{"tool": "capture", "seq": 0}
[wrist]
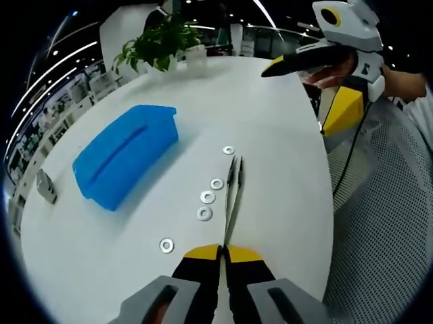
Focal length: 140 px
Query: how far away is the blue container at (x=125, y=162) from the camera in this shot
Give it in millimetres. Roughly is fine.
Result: 141
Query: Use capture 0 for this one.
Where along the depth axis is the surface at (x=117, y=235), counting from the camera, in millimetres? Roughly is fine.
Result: 124
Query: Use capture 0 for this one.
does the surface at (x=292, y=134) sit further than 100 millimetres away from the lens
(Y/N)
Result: Y
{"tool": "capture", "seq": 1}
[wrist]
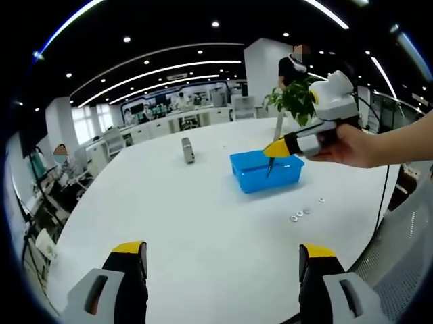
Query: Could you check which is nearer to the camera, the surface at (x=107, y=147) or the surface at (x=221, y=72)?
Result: surface at (x=107, y=147)
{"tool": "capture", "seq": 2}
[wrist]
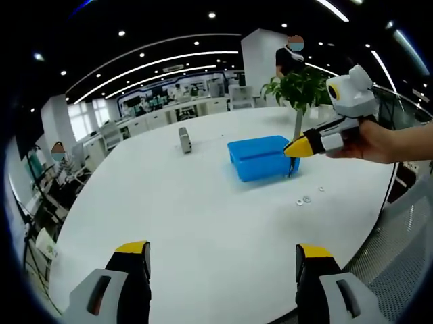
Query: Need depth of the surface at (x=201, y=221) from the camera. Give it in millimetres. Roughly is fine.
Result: 242
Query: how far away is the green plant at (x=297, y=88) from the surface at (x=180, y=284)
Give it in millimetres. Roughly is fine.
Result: 755
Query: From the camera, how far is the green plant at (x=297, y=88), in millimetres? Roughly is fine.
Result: 495
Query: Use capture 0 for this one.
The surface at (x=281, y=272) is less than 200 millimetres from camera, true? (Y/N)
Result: Y
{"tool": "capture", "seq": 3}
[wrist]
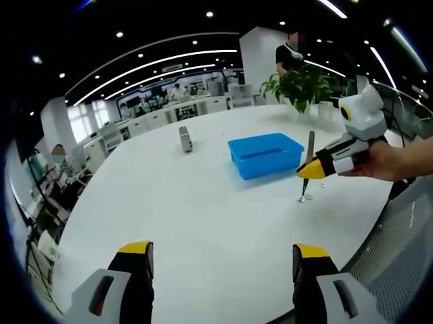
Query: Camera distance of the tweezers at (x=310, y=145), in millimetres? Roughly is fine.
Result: 199
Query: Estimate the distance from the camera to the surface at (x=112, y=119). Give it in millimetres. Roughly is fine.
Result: 4110
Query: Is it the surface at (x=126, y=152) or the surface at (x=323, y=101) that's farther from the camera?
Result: surface at (x=126, y=152)
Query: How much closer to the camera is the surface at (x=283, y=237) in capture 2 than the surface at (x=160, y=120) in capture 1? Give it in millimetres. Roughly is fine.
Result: 2117
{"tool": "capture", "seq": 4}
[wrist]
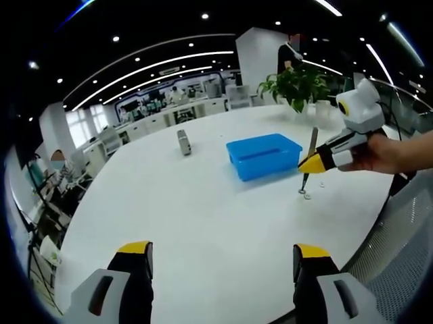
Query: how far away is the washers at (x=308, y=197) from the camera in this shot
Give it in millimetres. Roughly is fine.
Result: 245
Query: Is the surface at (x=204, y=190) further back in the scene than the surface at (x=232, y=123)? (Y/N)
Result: N
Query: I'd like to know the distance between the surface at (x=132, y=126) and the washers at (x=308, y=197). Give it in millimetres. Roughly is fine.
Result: 2840
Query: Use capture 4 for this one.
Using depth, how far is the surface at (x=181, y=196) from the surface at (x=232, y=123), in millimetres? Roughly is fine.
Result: 563
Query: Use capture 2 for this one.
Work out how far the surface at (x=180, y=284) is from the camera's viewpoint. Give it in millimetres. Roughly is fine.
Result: 148
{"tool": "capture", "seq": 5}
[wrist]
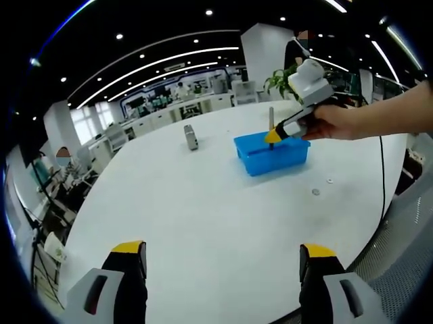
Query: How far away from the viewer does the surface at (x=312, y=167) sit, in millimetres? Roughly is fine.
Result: 300
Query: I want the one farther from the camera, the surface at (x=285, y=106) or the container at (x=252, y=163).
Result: surface at (x=285, y=106)
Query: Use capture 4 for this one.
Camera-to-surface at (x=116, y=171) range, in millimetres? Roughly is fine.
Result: 514
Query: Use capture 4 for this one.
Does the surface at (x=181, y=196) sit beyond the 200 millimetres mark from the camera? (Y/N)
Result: Y
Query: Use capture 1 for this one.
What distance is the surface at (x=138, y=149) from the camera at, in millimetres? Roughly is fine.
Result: 778
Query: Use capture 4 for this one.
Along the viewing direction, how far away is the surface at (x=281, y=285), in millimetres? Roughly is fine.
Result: 132
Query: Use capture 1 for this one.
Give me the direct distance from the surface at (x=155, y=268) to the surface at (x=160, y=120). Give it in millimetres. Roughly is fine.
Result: 2650
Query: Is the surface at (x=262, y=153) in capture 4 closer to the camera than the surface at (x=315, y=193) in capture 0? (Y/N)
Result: N
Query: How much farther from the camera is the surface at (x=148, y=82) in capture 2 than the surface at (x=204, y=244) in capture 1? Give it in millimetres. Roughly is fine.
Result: 3857
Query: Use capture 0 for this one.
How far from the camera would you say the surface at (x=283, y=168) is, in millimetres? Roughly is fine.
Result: 177
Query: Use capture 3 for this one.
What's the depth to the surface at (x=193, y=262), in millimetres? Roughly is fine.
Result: 178
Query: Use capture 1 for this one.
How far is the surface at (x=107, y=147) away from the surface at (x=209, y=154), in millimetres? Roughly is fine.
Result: 2784
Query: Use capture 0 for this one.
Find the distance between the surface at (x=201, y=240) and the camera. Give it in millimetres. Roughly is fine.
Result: 127
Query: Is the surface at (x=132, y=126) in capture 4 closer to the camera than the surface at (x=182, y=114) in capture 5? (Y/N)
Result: Y
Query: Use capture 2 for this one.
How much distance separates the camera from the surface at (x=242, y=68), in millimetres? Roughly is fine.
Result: 4465
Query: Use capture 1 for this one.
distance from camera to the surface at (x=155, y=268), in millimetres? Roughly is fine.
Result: 176
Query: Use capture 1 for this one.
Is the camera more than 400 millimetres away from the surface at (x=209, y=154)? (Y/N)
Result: Y
